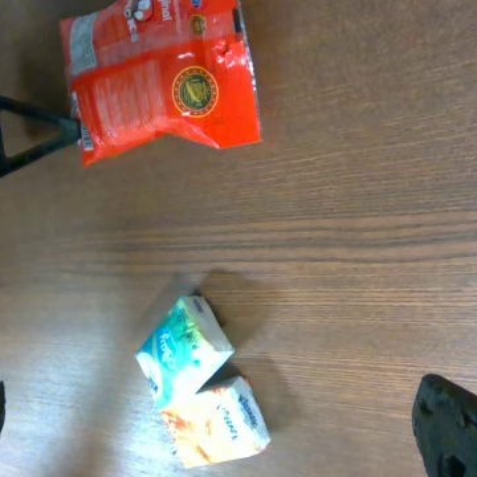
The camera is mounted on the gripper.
Query: The gripper must shift which way to line up with the barcode label at pixel <82, 51>, left or right?
Result: Left
Query: Is the orange pack left or right of the robot hand?
Result: Left
Query: what depth is the orange pack at
I need it in cm.
Result: 26.9 centimeters
